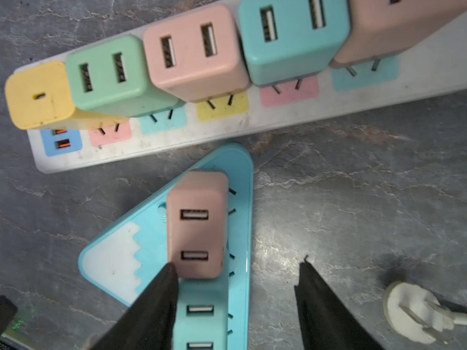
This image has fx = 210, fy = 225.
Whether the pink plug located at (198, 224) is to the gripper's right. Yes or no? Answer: no
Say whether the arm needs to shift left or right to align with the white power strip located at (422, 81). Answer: right
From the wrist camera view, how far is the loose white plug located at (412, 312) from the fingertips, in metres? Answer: 0.124 m
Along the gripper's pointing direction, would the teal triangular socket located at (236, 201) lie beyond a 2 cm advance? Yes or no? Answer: yes
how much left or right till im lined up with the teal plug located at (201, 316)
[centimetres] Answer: 1.7 cm to the left
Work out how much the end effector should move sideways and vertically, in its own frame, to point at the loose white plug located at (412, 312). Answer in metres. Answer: 0.111 m to the right / 0.053 m down
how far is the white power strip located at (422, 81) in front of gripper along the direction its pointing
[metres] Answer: 0.059 m
